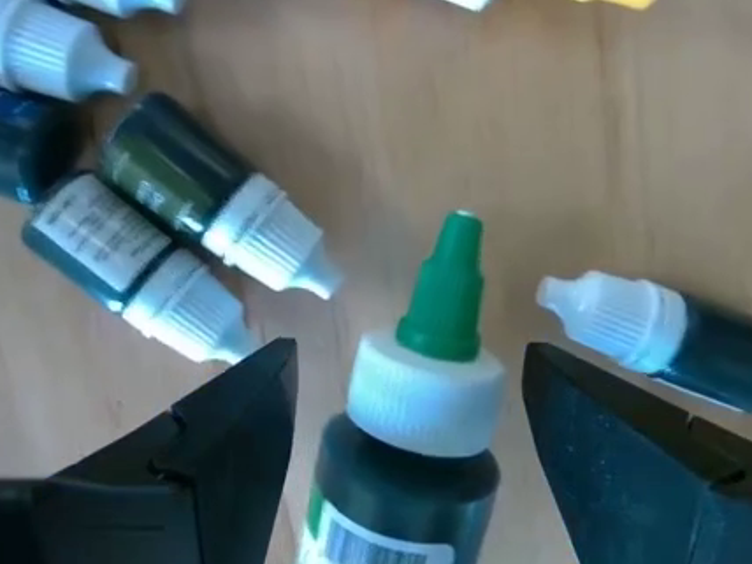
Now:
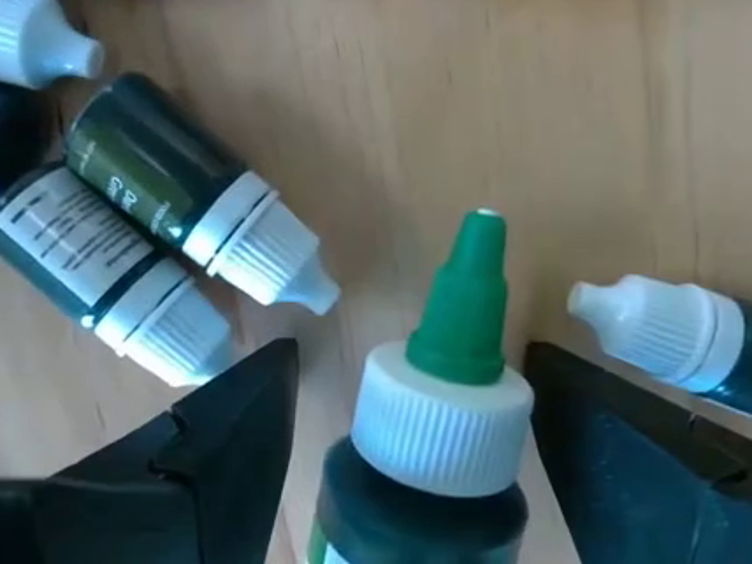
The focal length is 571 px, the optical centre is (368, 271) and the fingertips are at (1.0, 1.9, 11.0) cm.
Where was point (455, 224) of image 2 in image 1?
[439, 223]
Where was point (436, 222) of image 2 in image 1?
[423, 222]
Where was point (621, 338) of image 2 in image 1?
[582, 325]
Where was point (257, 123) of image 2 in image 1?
[267, 134]
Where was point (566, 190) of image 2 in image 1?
[535, 197]
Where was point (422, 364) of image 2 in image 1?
[410, 343]
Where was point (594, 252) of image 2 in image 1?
[560, 251]
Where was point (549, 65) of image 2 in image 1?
[520, 89]
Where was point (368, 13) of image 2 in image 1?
[365, 43]
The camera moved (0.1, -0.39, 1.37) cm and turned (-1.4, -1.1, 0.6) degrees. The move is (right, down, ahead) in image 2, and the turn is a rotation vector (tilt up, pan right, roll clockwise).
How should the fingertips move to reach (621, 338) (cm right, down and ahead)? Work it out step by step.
Same point in image 1: (582, 325)
Lens distortion: small
With the camera's turn undone = (582, 325) rotated by (1.4, 1.1, -0.6) degrees = (595, 309)
Shift in y = 309 - 338 = -29 px
Pixels from centre = 309 - 271 = 38 px
Depth = (focal length × move down - pixels from centre × move ahead) / shift = (571 × (-0.39) - 38 × 1.37) / (-29) = (-222.69 - 52.06) / (-29) = -274.75 / (-29) = 9.5 cm
Right of the camera = (x - centre x) × depth / focal length = (621 - 368) × 9.5 / 571 = 4.2 cm
Down from the camera = (y - centre y) × depth / focal length = (338 - 271) × 9.5 / 571 = 1.1 cm
From the fingertips = (right, down, depth) - fingertips = (4.2, 1.1, 9.5) - (1.0, 1.9, 11.0) = (3.2, -0.8, -1.5) cm
Between the fingers? maybe
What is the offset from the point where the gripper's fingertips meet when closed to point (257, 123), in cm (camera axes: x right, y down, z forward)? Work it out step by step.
Same point in image 1: (267, 134)
Lens distortion: small
With the camera's turn undone = (267, 134) rotated by (1.4, 1.1, -0.6) degrees = (276, 121)
Shift in x = 276 - 257 = 19 px
Pixels from centre = 276 - 368 = -92 px
Depth = (focal length × move right - pixels from centre × move ahead) / shift = (571 × 0.1 - (-92) × 1.37) / 19 = (57.1 - (-126.04)) / 19 = 183.14 / 19 = 9.6 cm
Right of the camera = (x - centre x) × depth / focal length = (257 - 368) × 9.6 / 571 = -1.9 cm
Down from the camera = (y - centre y) × depth / focal length = (123 - 271) × 9.6 / 571 = -2.5 cm
From the fingertips = (right, down, depth) - fingertips = (-1.9, -2.5, 9.6) - (1.0, 1.9, 11.0) = (-2.9, -4.4, -1.4) cm
Between the fingers? no
